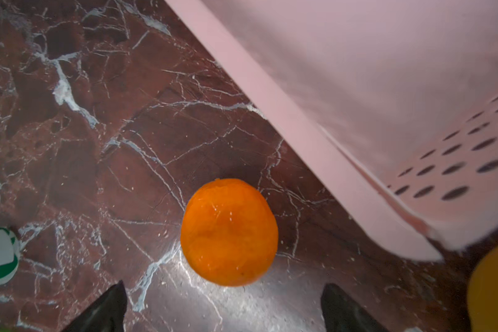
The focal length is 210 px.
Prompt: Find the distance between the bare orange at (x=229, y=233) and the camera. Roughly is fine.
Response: 12 centimetres.

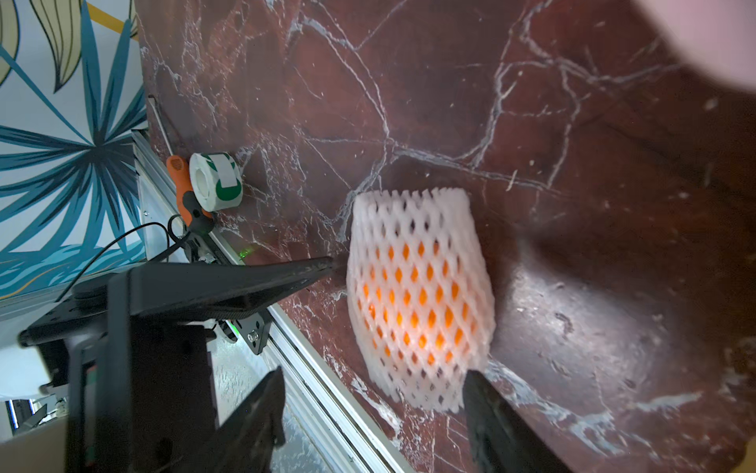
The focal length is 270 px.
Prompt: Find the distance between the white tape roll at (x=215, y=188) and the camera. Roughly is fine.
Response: 25 centimetres.

